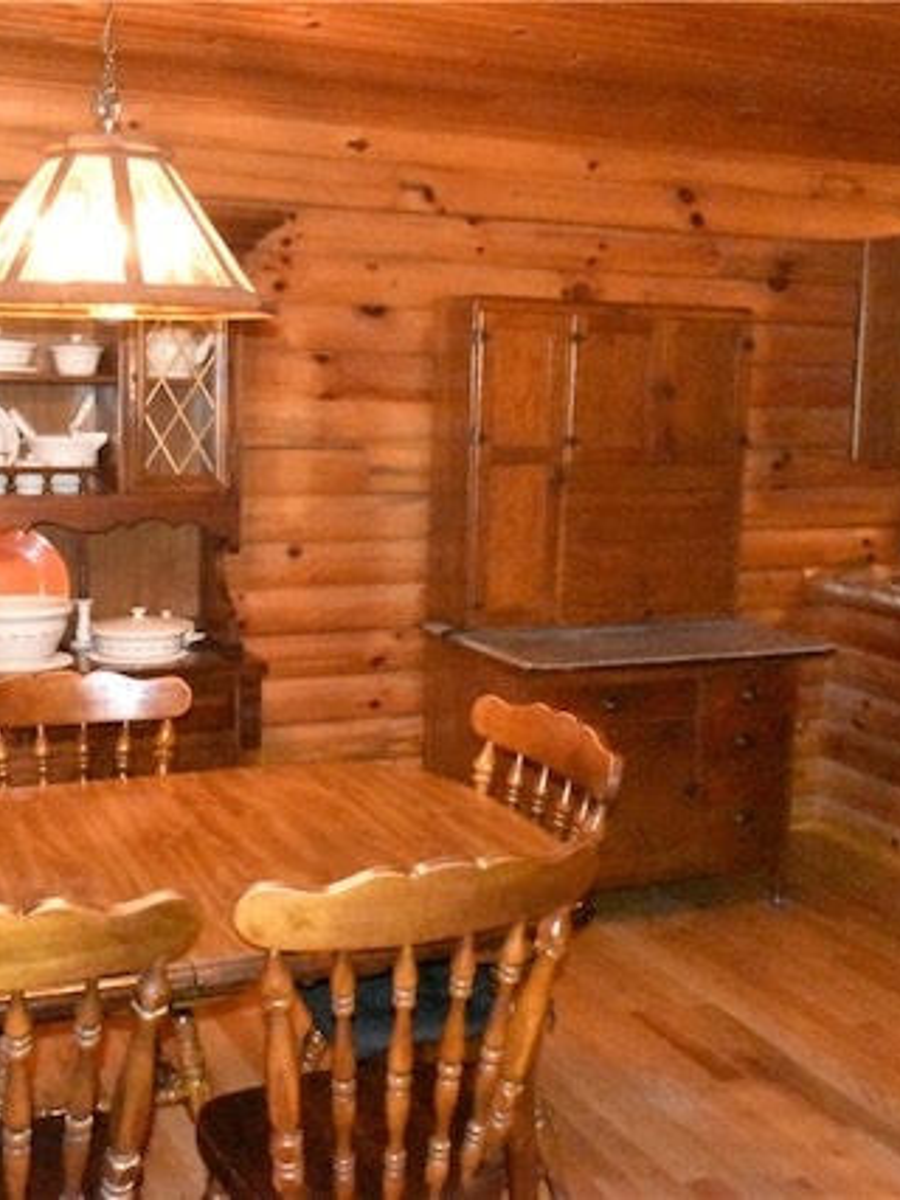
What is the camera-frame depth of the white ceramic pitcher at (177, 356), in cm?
350.4
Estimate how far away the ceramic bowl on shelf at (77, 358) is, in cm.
342.8
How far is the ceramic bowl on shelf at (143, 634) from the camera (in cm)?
351.6
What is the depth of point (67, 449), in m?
3.451
